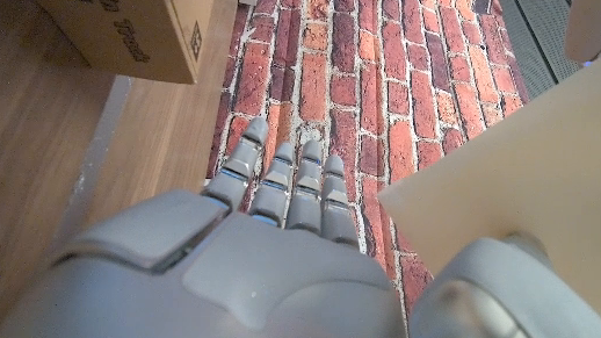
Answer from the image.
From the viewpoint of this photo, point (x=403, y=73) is 63.6 centimetres away.
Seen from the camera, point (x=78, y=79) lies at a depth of 18.2 centimetres.
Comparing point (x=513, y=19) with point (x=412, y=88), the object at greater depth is point (x=513, y=19).
